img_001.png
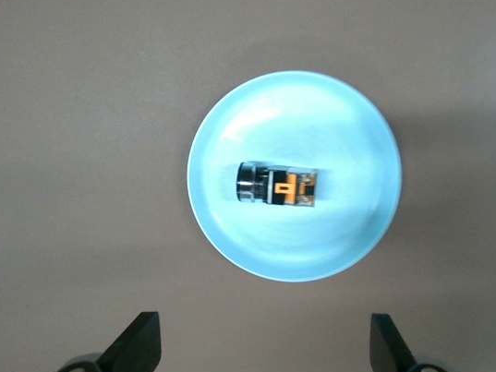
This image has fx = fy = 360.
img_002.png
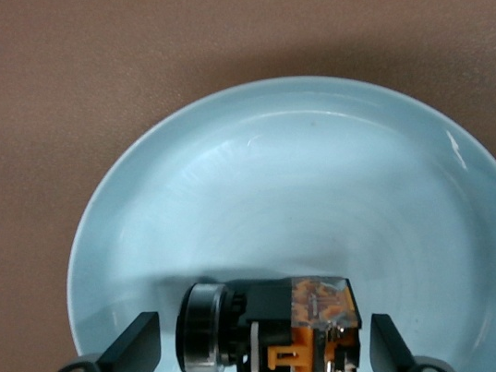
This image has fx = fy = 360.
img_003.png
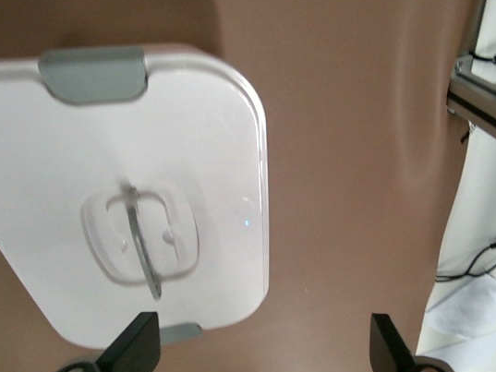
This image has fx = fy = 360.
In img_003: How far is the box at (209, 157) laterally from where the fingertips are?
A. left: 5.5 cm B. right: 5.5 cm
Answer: A
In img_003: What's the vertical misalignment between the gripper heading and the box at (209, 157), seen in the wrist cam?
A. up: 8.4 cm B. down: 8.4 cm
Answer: A
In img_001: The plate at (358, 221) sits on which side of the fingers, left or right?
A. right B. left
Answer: A
